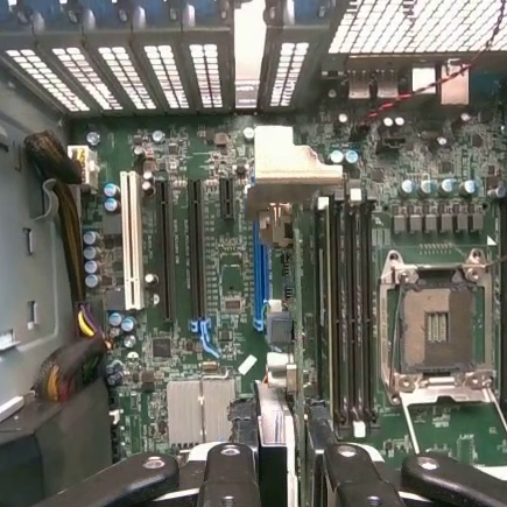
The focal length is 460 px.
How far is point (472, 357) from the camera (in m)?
0.304
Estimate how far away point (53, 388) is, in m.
0.229
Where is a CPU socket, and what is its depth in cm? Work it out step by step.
Pixel: (435, 329)
Endpoints: (434, 265), (438, 397)
Size in the image = √((438 − 434)² + (397 − 265)²) = 132 px
True size ≈ 8.6 cm
Distance = focal length × true size / size in the image = 460 × 8.6 / 132 = 30.0 cm
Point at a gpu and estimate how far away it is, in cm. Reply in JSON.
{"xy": [277, 446], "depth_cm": 12.4}
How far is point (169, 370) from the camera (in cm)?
30.1
